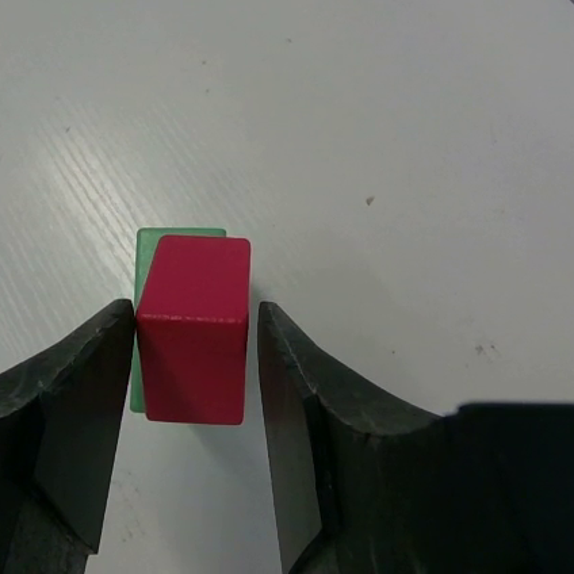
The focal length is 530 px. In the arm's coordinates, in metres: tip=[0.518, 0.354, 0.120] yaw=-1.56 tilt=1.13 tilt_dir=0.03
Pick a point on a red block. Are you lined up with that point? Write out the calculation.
Red block: at (194, 306)
Spot straight below the gripper: (192, 313)
Gap right in the image ≈ 0.001 m
Gap up in the image ≈ 0.001 m
Image right, in the arm's axes = (cos(yaw), sin(yaw)) = (cos(-1.56), sin(-1.56)) = (0.011, -1.000)
Image up, in the arm's axes = (-sin(yaw), cos(yaw)) = (1.000, 0.011)
Move = gap right * image right + gap up * image up = 0.001 * (0.011, -1.000) + 0.001 * (1.000, 0.011) = (0.001, -0.001) m
Goal = tip + move = (0.518, 0.354) + (0.001, -0.001) = (0.519, 0.353) m
Distance to move = sqrt(0.001^2 + (-0.001)^2) = 0.001 m
Lined up (within 0.02 m)? 0.001 < 0.02, so yes
